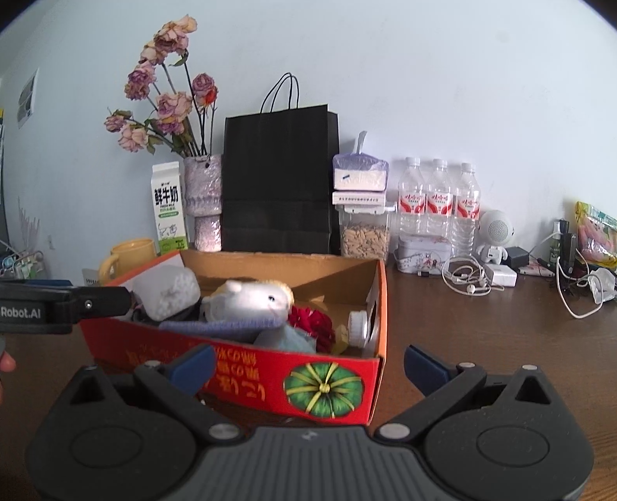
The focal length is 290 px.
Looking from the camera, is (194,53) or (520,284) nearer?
(520,284)

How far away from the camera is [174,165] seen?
642 millimetres

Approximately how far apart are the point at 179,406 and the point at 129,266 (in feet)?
1.64

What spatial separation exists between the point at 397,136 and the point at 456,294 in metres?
0.37

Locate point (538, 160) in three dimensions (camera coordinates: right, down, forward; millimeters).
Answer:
(539, -230, 505)

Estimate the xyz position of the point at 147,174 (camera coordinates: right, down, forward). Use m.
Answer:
(-0.530, -0.263, 0.836)

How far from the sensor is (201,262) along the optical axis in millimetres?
450

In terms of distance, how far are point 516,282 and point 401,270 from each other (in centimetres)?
25.2

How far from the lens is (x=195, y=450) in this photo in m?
0.04

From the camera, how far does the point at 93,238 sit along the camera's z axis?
3.318 ft

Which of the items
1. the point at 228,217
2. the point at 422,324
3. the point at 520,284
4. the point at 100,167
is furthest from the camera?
the point at 100,167

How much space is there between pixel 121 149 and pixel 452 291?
43.06 inches

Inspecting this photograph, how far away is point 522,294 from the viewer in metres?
0.43

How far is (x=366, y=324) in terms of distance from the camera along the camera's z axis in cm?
28.5

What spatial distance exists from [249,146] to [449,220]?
46.1cm

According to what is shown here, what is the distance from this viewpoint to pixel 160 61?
20.44 inches

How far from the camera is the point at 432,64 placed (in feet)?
1.72

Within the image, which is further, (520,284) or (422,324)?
(520,284)

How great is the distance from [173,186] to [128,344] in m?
0.49

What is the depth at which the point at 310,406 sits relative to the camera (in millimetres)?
198

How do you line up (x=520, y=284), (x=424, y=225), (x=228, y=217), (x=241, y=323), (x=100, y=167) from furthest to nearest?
(x=100, y=167)
(x=228, y=217)
(x=424, y=225)
(x=520, y=284)
(x=241, y=323)

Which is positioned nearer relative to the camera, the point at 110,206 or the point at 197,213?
the point at 197,213

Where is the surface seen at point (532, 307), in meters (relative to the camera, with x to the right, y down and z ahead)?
(0.375, 0.086, 0.372)
